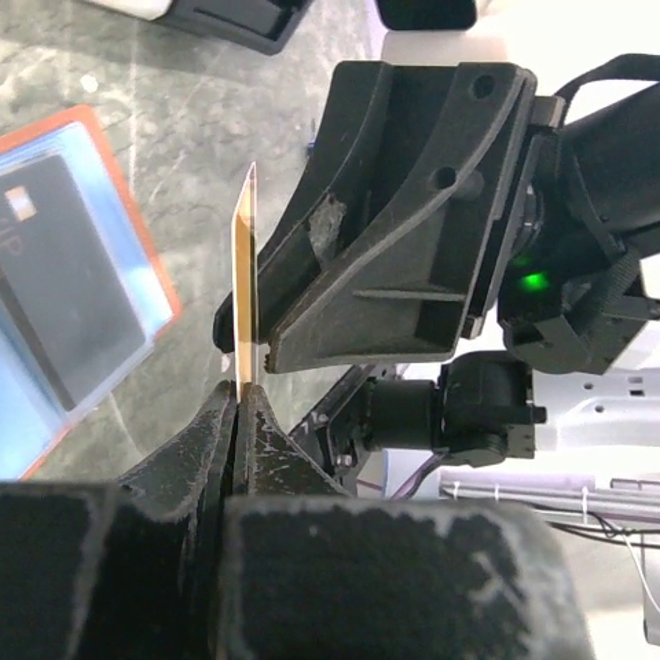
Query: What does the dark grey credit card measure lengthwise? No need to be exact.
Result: Looks like 9 cm.
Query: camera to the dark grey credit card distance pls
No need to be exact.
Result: I'd estimate 19 cm.
